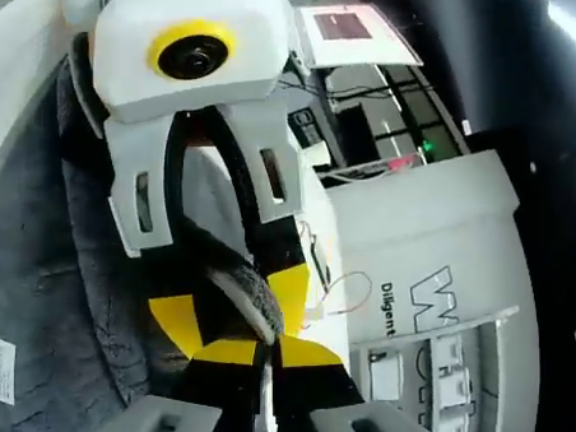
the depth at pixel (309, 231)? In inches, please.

27.4 inches.

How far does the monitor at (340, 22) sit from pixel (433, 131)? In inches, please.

Around 140.1 inches.

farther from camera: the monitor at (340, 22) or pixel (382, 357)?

The farther one is pixel (382, 357).

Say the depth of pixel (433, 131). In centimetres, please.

Pixel (433, 131) sits about 337.8 centimetres away.

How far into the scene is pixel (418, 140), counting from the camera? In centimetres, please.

That's 344.1 centimetres.

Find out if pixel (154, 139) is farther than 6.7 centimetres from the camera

yes

